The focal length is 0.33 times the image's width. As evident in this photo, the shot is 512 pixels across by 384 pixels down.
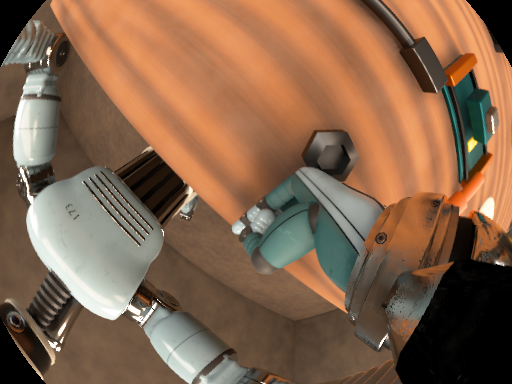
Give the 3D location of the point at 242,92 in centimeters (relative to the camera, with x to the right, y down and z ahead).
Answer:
(-1.1, -7.8, 11.9)

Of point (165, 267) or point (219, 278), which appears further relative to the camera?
point (219, 278)

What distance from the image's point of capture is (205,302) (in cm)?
139.7

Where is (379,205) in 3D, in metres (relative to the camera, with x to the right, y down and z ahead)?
(0.054, 0.006, 0.061)

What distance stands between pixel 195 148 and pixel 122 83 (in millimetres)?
119

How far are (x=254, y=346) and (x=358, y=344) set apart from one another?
1268mm

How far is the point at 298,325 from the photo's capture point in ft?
6.650

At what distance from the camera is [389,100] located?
0.101 m

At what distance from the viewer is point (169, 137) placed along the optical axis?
0.144 m

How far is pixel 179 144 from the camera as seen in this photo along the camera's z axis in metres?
0.146

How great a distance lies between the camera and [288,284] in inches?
61.86

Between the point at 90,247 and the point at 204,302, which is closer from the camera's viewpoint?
the point at 90,247

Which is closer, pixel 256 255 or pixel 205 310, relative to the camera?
pixel 256 255

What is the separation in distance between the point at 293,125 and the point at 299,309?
2.473 metres

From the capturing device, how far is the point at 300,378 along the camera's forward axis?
123.0 cm

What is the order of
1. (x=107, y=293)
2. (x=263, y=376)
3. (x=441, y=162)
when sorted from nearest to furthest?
(x=441, y=162) → (x=263, y=376) → (x=107, y=293)

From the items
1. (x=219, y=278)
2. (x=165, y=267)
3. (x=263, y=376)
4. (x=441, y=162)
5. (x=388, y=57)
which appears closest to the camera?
(x=388, y=57)

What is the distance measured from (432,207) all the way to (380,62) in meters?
0.136

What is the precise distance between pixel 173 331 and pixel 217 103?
34.4 cm

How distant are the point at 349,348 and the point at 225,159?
2.517m

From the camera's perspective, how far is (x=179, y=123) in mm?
136

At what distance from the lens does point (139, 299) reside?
23.0 centimetres

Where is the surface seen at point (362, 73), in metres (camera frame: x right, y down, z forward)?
(0.086, -0.095, 0.096)
